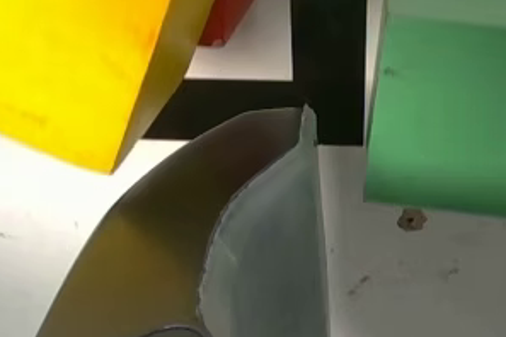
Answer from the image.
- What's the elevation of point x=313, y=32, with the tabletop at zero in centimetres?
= 0.0
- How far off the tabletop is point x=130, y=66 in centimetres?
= 8.1
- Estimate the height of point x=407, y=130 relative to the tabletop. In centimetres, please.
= 4.0
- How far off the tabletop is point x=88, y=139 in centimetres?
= 8.1
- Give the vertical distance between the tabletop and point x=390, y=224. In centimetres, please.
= 0.0
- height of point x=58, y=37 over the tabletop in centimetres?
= 8.1
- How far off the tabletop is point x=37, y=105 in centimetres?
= 8.1
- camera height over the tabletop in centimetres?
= 15.6
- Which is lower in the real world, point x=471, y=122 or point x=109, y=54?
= point x=471, y=122
